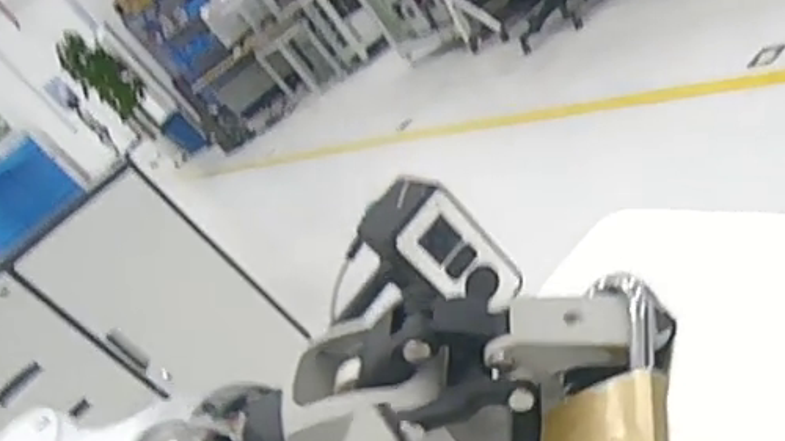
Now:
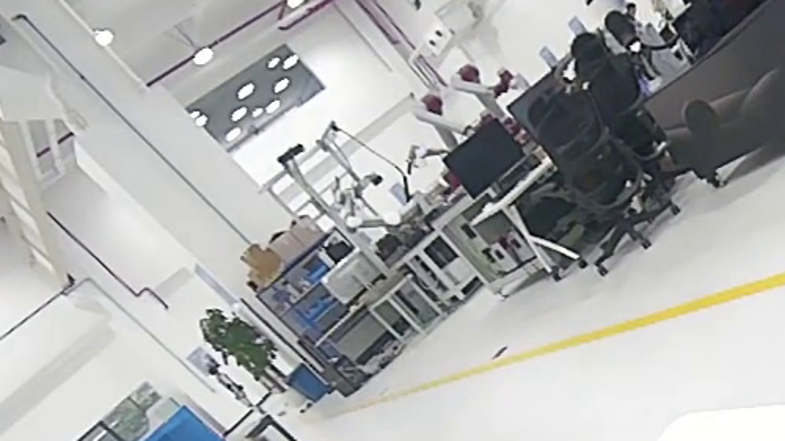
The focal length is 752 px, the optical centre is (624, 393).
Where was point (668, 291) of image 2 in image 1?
[598, 80]
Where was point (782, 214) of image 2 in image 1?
[732, 12]
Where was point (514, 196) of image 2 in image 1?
out of view
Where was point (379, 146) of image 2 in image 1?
out of view
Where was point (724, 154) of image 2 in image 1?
out of view
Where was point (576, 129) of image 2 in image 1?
out of view
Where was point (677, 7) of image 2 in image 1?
out of view
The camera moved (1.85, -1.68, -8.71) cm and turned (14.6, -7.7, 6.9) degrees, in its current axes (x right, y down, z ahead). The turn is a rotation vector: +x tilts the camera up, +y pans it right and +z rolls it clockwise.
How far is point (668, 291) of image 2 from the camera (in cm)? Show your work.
In image 1: (598, 80)
Lens distortion: small
With the camera's turn undone = (598, 80) rotated by (-14.6, 7.7, -6.9) degrees = (674, 286)
Parallax in x = 674 − 668 = 6 px, too small to triangulate
Depth by eye ≈ 373.2 cm
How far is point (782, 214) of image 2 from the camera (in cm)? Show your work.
In image 1: (732, 12)
Lens distortion: small
With the camera's turn undone = (732, 12) rotated by (-14.6, 7.7, -6.9) degrees = (790, 208)
Parallax in x = 790 − 782 = 8 px, too small to triangulate
Depth by eye ≈ 342.8 cm
